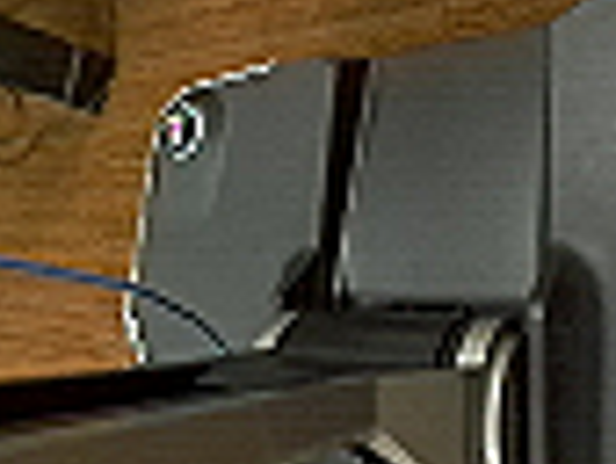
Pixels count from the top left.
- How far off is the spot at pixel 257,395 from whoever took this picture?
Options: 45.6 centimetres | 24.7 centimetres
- 24.7 centimetres
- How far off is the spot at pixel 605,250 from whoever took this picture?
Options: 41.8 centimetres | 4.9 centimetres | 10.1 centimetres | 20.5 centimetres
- 41.8 centimetres
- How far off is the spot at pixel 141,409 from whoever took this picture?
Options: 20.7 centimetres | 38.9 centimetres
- 20.7 centimetres
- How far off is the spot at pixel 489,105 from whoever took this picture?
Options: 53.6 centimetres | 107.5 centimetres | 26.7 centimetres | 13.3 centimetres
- 53.6 centimetres
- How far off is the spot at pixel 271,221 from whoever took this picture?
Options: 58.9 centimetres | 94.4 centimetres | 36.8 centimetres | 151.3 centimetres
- 58.9 centimetres
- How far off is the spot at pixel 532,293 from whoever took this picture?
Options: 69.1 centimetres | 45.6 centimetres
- 45.6 centimetres
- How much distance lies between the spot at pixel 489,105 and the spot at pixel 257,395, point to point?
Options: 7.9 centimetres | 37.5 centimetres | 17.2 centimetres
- 37.5 centimetres
